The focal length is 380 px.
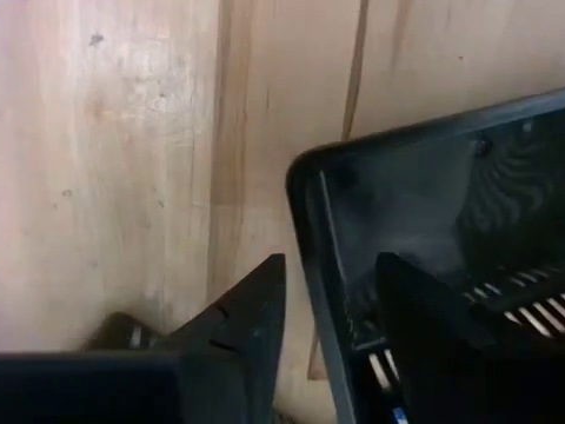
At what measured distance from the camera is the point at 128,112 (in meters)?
0.132

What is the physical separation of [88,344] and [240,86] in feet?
0.393

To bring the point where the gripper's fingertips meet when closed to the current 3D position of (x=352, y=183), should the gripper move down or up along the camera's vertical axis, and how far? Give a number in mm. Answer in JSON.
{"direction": "up", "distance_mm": 29}

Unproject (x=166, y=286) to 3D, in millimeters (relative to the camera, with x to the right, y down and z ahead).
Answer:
(-47, 30, 157)

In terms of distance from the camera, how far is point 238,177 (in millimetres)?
145

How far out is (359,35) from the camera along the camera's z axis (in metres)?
0.133

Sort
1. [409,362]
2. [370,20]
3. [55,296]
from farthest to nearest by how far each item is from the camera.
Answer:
[55,296] → [370,20] → [409,362]

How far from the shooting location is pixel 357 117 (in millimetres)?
143

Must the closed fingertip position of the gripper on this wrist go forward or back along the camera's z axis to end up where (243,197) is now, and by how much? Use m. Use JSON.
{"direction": "forward", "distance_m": 0.040}

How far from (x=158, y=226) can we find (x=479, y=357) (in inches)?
4.74

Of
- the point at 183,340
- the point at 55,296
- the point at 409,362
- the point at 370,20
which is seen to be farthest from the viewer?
the point at 55,296

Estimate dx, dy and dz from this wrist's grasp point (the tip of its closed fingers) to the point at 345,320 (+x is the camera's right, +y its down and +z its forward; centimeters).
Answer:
(0.9, 2.6, 4.4)

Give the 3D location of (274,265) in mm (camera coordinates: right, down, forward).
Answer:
(-2, 13, 95)

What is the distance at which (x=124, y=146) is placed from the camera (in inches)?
5.36

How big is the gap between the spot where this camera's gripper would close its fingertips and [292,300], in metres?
0.063

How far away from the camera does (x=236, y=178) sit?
14.5cm

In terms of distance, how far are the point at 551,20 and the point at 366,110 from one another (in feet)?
0.262

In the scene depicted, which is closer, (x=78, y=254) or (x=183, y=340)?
(x=183, y=340)

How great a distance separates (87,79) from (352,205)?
10.0 cm

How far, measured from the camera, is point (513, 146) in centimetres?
14.4

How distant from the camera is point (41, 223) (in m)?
0.142

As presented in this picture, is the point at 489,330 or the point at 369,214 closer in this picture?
the point at 489,330

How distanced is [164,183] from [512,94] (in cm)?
14.1

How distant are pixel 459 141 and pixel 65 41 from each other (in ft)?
0.458

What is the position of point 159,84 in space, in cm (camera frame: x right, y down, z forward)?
(-4.1, -4.3, 13.0)

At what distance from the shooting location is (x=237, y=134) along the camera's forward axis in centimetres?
14.0

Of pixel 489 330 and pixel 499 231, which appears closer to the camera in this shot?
pixel 489 330
